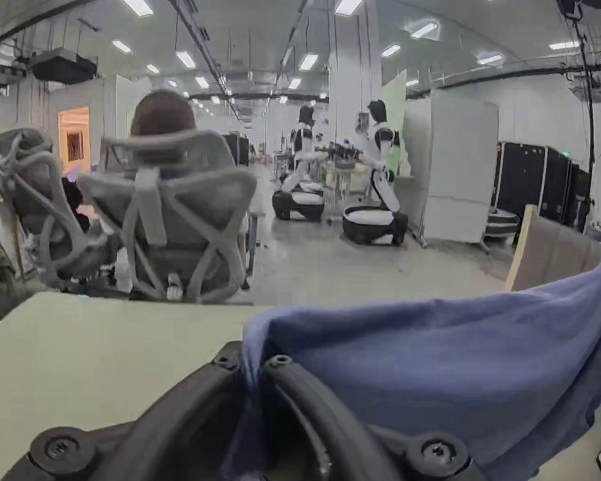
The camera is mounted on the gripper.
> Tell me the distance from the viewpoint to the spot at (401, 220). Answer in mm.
2690 mm
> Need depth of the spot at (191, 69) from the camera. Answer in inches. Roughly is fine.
229 in
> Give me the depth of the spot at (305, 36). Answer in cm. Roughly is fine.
526 cm
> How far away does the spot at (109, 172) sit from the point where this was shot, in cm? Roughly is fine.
54 cm
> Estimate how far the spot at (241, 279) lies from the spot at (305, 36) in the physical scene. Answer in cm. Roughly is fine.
673 cm
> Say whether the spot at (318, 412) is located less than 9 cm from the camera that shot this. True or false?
True
